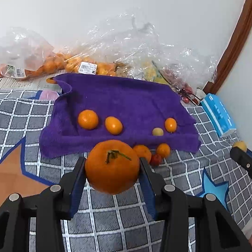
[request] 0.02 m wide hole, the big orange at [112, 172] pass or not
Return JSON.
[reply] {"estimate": false}
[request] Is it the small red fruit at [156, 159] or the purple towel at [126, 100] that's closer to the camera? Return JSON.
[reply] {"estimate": "small red fruit"}
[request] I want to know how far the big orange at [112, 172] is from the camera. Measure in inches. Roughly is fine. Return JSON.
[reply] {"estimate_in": 4}
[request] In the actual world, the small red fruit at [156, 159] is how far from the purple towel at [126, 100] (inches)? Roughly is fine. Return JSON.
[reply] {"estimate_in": 7}
